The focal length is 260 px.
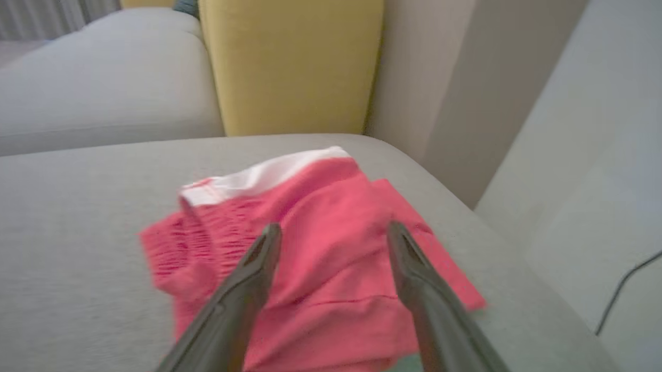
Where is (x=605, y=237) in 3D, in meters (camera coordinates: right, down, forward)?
(0.476, 0.088, 0.430)

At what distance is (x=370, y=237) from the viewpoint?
15.2cm

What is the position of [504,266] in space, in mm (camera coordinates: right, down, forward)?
(182, 85, 266)

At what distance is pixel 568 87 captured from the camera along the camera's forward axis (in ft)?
1.54

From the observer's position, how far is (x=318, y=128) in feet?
1.88

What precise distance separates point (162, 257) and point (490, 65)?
51.7 centimetres

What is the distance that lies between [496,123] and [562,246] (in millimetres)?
274

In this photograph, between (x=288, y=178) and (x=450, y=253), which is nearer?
(x=288, y=178)

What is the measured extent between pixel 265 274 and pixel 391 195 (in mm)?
208

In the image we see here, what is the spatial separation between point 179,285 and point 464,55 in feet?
1.55

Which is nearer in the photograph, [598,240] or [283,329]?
[283,329]

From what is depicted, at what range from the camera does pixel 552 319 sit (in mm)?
221

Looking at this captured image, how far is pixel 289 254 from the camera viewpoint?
5.59 inches

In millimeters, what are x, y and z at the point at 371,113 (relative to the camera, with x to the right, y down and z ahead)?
(96, -169, 632)

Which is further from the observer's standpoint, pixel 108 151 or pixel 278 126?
pixel 278 126

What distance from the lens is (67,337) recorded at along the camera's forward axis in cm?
14.7

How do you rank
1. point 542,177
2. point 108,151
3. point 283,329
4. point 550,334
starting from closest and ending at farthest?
1. point 283,329
2. point 550,334
3. point 108,151
4. point 542,177

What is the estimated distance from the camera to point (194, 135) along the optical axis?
1.816 feet

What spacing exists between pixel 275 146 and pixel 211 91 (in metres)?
0.42

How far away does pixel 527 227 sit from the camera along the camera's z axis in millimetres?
554

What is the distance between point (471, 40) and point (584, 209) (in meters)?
0.36

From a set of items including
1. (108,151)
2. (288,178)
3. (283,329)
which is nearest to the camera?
(283,329)

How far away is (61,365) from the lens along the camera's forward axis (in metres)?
0.14
